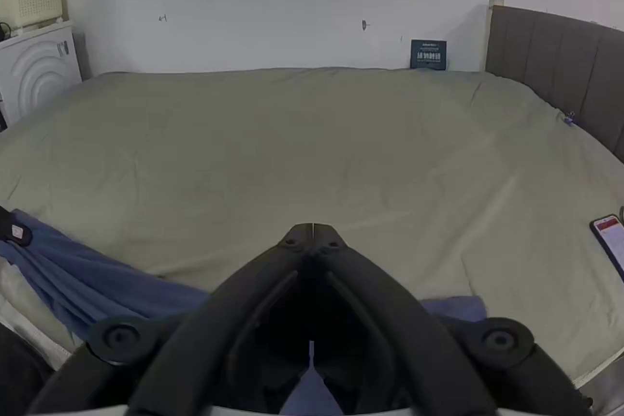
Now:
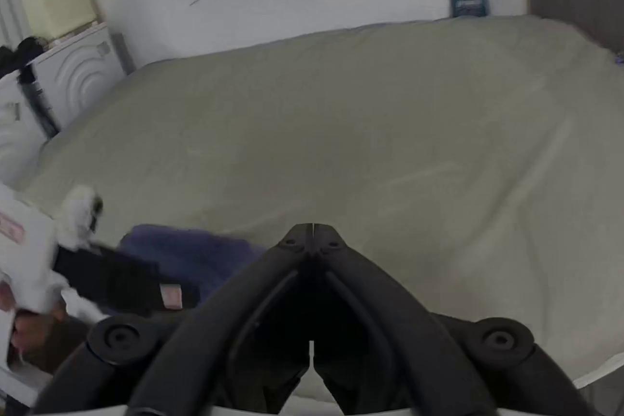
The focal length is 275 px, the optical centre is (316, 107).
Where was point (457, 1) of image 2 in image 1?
[417, 53]
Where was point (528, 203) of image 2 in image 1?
[476, 248]
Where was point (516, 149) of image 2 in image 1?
[465, 198]
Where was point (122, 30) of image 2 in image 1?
[85, 32]
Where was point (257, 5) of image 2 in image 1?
[223, 31]
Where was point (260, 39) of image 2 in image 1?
[221, 66]
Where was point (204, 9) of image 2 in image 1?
[171, 26]
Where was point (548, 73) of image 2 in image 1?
[500, 129]
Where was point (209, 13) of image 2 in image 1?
[175, 31]
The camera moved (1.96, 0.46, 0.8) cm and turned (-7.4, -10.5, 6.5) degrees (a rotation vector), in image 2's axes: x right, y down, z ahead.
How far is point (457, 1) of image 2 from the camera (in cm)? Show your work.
In image 1: (417, 53)
Lens distortion: too large to triangulate
Estimated depth ≈ 104.7 cm
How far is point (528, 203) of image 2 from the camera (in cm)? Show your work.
In image 1: (476, 248)
Lens distortion: too large to triangulate
Estimated depth ≈ 26.3 cm
